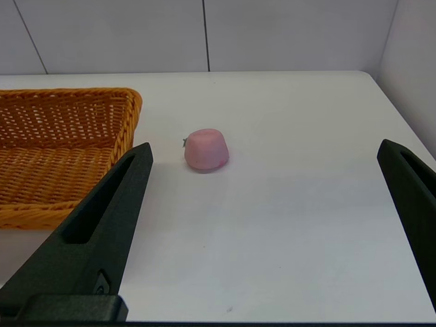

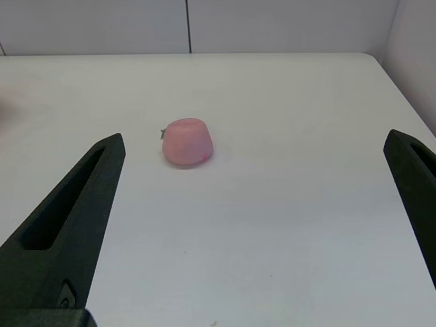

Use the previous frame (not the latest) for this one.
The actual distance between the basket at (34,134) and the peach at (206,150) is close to 286 mm.
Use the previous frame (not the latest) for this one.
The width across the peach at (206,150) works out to 64 mm.
